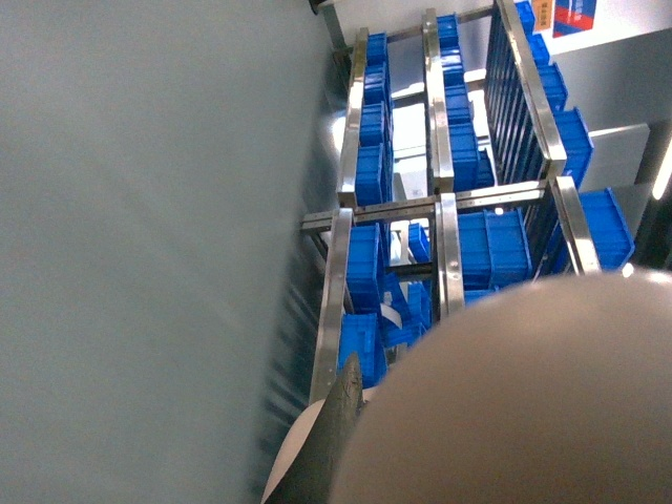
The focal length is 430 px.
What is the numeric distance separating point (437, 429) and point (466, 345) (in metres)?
0.01

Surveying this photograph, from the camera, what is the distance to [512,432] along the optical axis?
0.06 m

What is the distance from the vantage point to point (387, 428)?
7.0cm

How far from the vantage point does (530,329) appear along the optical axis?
0.07 metres

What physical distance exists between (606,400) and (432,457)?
0.03 meters

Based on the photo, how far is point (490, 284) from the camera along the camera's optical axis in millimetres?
1912

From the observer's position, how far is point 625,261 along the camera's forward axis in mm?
1598

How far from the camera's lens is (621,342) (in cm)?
6.1

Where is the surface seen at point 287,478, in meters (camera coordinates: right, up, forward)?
(-0.012, -0.045, 0.087)

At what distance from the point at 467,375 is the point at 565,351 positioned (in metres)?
0.01

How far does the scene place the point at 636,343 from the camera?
0.198 ft

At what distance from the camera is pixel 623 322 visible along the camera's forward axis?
0.206 feet

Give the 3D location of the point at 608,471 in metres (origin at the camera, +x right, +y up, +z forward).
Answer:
(0.033, -0.027, 0.053)

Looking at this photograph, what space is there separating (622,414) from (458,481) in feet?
0.08

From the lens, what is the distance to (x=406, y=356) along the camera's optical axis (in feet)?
0.26

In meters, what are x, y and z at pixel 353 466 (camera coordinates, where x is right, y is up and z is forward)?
(0.001, -0.035, 0.072)

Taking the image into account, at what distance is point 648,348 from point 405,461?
3.9cm
